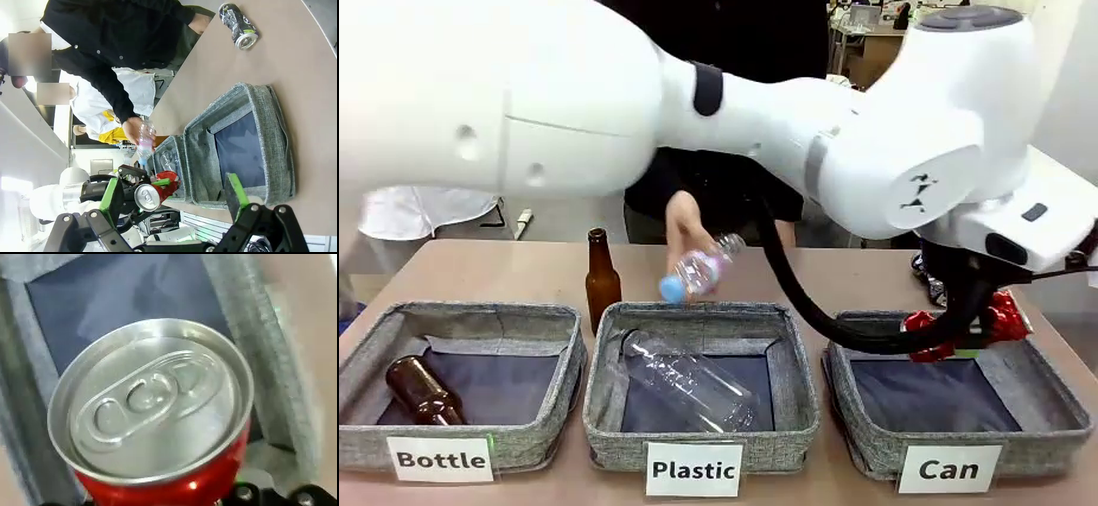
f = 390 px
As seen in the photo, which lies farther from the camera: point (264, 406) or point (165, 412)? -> Point (264, 406)
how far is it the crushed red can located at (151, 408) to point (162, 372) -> ~0.4 inches
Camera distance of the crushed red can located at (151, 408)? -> ~3.8 inches
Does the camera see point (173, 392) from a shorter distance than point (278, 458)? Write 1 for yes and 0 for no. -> 1
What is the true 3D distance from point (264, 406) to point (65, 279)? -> ~8.1 inches
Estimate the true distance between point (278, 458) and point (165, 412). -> ~9.6 inches
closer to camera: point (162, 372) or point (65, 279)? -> Point (162, 372)
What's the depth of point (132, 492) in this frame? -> ~3.4 inches
